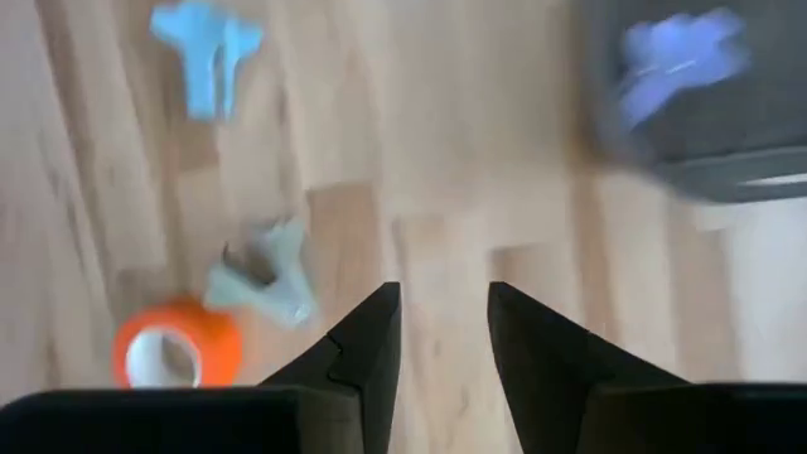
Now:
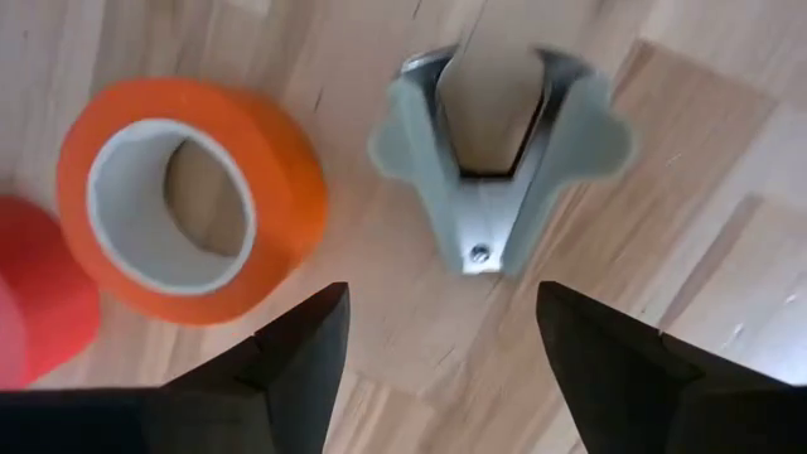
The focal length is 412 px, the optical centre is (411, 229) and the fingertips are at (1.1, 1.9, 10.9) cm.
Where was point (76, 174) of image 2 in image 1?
[120, 361]
